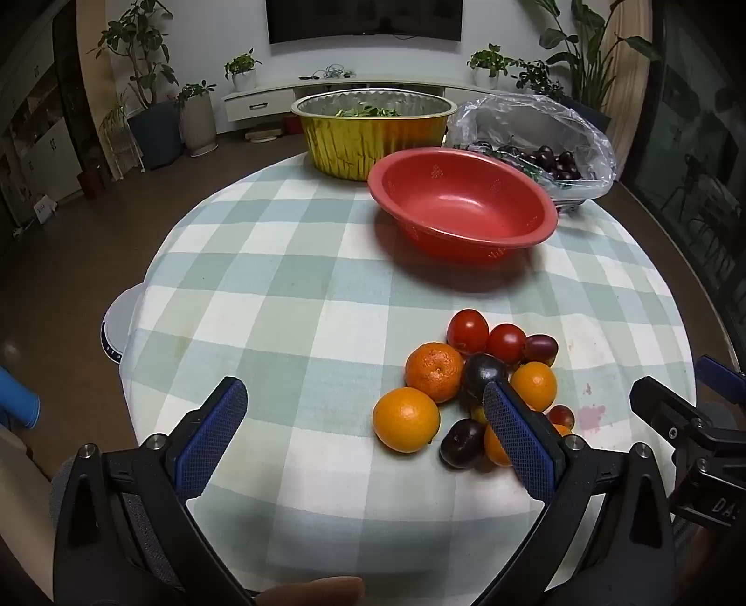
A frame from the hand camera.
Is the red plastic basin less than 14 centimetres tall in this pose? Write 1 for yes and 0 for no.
1
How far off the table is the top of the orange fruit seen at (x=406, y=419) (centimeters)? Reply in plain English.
Measured up from the table, the highest point of the orange fruit seen at (x=406, y=419) is at 3 centimetres.
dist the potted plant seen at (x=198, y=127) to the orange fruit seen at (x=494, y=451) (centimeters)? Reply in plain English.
The actual distance between the potted plant seen at (x=198, y=127) and the orange fruit seen at (x=494, y=451) is close to 231 centimetres.
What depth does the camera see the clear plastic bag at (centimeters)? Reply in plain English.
Measured from the camera, the clear plastic bag is 34 centimetres away.
